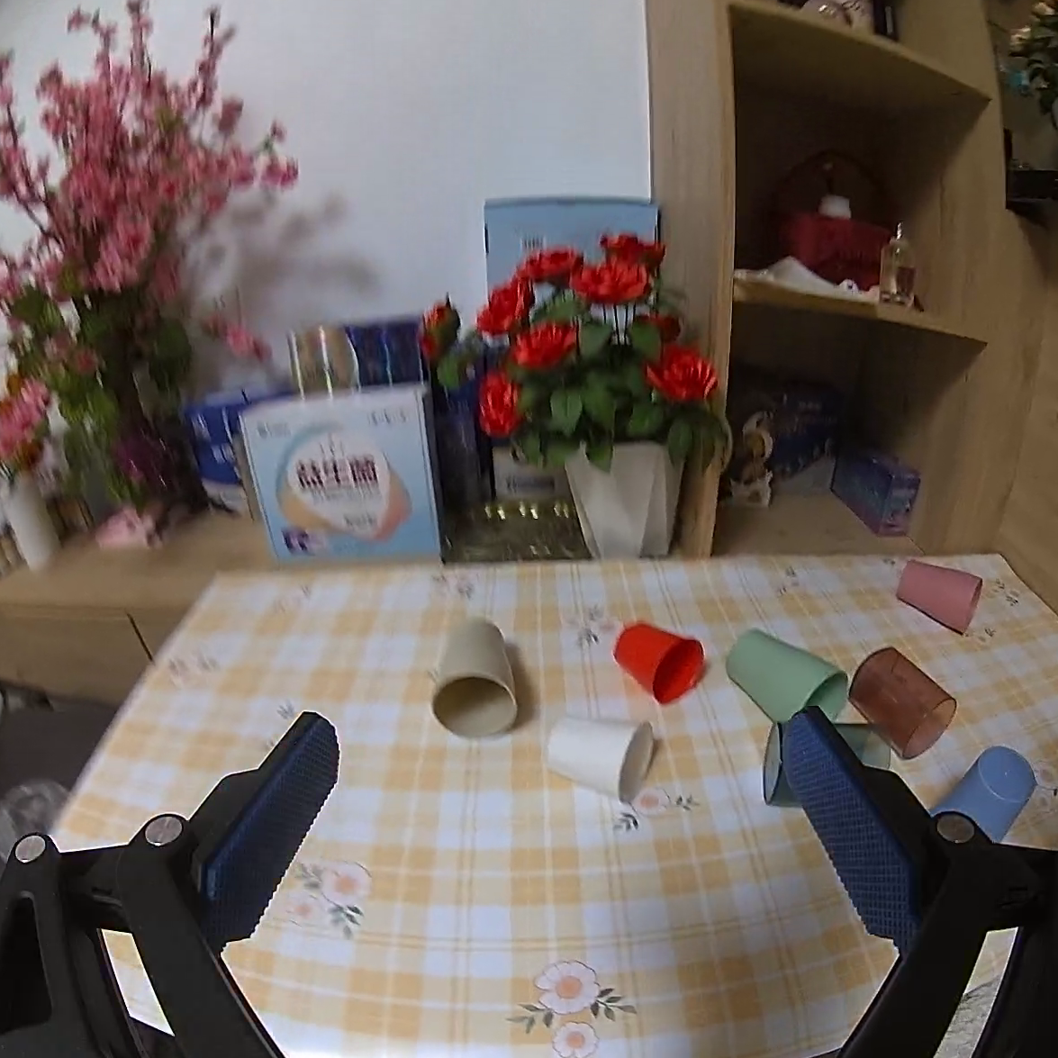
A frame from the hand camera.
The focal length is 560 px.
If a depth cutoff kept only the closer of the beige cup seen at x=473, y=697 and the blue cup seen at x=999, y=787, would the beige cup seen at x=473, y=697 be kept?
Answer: no
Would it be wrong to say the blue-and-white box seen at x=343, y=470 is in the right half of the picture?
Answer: yes
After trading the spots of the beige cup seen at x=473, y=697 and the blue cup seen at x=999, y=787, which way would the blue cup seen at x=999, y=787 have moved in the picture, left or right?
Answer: left
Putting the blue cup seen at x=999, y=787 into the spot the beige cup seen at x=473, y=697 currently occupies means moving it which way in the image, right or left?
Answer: left
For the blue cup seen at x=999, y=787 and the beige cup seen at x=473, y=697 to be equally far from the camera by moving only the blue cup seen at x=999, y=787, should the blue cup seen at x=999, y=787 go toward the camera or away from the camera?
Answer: away from the camera
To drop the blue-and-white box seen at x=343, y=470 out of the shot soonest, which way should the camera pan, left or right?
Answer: right
